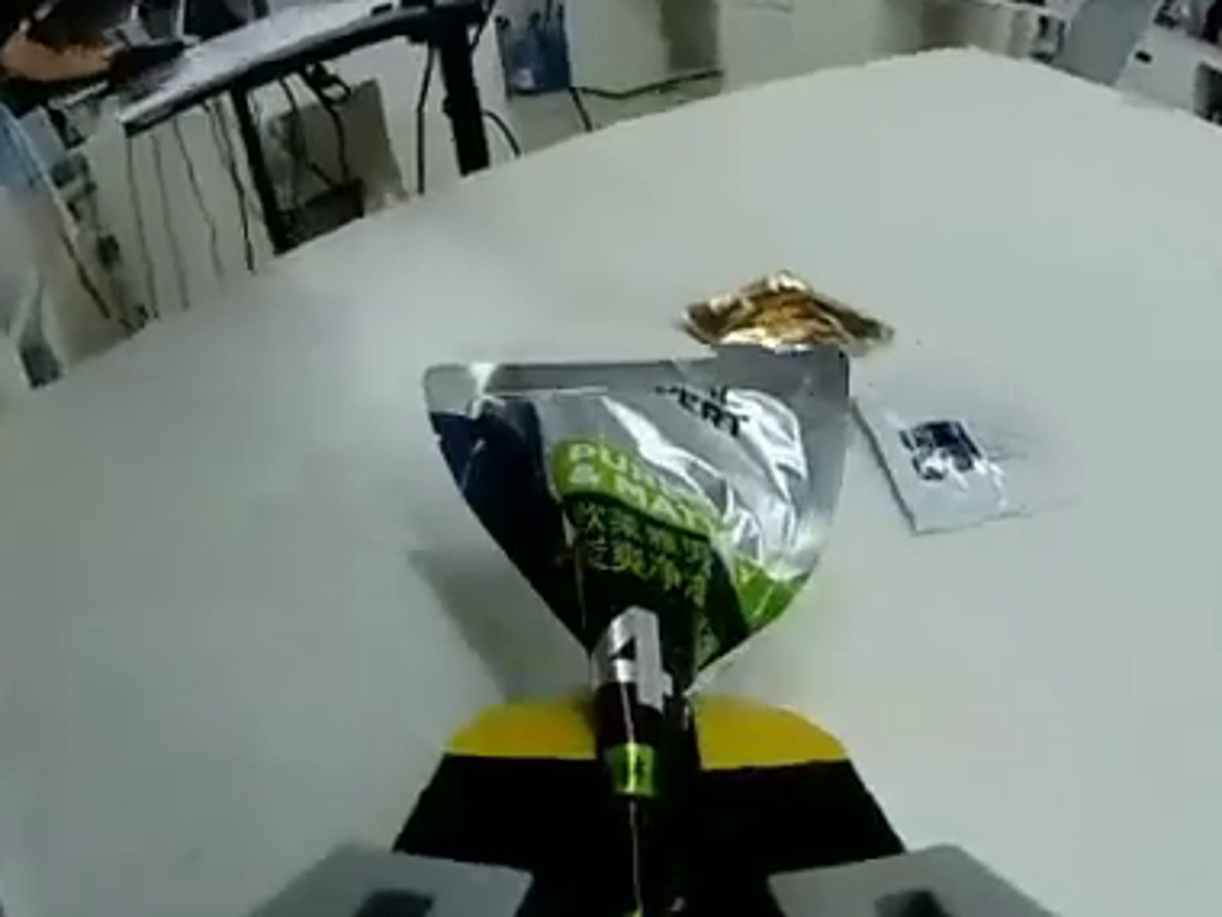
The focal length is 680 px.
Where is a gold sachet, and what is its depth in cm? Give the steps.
Position in the image: (783, 313)
Edges: (690, 306), (879, 318)
Size in pixels = sqrt((879 - 690)^2 + (318 - 306)^2) = 189 px
Physical size: about 8.1 cm
Depth = focal length * physical size / size in pixels = 680 * 8.1 / 189 = 29.1 cm
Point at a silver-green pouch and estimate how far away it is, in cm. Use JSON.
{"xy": [654, 500], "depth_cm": 12.8}
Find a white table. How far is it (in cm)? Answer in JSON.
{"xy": [1178, 590], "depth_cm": 15.2}
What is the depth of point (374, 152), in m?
1.754
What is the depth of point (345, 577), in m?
0.187
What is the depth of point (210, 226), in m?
1.419
